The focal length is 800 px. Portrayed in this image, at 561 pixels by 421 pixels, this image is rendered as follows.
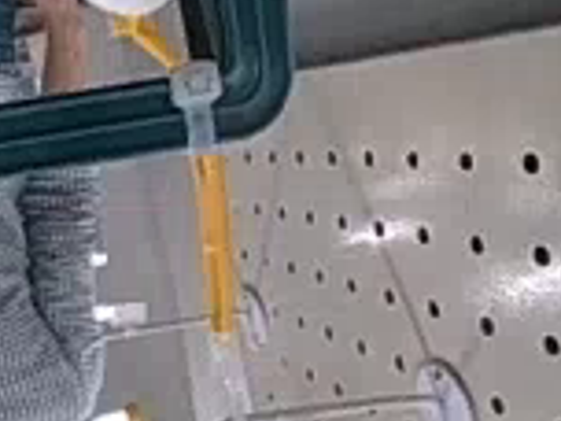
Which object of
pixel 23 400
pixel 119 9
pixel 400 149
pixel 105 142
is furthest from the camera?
pixel 23 400

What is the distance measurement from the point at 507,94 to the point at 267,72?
148 millimetres

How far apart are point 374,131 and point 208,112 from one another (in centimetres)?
20.3

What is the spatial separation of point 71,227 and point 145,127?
90.5cm

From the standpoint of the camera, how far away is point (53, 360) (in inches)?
38.99

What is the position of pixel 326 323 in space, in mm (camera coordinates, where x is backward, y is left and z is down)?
(-392, -20, 54)

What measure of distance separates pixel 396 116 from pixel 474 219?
52mm

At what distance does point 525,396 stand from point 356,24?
0.589 feet

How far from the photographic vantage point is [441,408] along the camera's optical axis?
1.029 ft

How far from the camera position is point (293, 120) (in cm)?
37.8

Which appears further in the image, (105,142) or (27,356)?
(27,356)

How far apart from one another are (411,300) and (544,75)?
115 mm

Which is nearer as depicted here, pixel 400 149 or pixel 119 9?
pixel 119 9

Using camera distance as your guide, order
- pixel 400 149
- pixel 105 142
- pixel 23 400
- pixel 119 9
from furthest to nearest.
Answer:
pixel 23 400
pixel 400 149
pixel 119 9
pixel 105 142

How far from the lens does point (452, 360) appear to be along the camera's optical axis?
0.31 metres

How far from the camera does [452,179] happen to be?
0.934ft

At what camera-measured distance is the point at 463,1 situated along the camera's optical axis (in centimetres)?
30.4

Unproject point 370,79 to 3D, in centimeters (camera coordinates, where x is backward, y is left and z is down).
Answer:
(-31.5, -3.4, -5.1)

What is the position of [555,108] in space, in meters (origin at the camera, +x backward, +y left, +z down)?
(-0.238, -0.077, -0.029)

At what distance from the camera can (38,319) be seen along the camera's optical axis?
0.99m

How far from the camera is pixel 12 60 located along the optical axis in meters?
1.02

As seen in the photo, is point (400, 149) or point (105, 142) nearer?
point (105, 142)

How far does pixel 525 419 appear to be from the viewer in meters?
0.28
